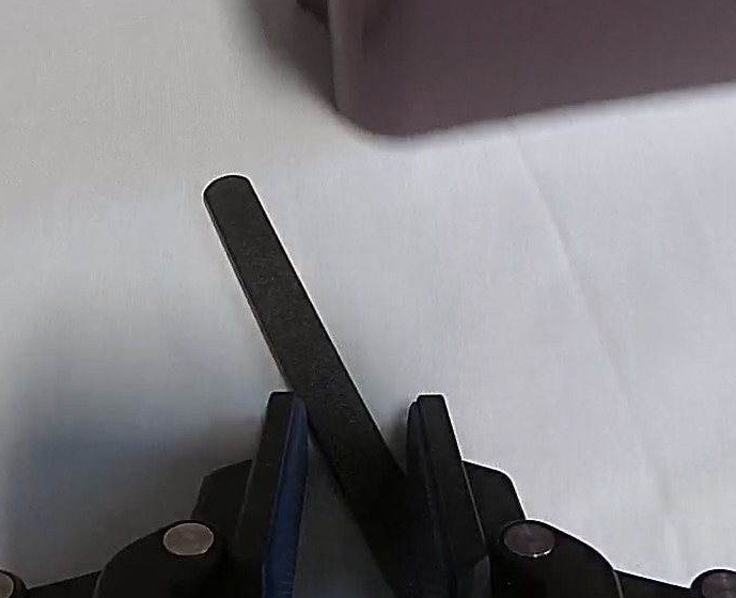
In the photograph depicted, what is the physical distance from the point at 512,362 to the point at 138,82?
0.128 m

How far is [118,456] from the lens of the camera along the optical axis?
12.5 centimetres

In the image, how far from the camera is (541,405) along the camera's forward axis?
0.134 metres

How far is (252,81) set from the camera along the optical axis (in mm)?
174

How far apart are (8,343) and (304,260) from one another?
0.237 feet

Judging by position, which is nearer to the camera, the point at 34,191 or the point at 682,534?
the point at 682,534

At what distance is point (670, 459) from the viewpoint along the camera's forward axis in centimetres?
12.9

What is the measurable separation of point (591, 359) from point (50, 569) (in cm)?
12.2

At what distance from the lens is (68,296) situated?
141 millimetres

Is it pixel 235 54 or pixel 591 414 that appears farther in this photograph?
pixel 235 54

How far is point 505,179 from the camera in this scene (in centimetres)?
16.2

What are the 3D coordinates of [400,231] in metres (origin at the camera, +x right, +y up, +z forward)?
(0.008, 0.016, 0.153)

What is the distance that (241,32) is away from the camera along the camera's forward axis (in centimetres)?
18.4

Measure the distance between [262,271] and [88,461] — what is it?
2.25 inches

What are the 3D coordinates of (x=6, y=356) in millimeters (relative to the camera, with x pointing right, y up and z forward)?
(-82, -14, 133)

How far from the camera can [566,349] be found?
0.141 m

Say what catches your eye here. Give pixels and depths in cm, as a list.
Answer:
- black spoon (288, 305): 14.3 cm

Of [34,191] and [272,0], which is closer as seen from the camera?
[34,191]
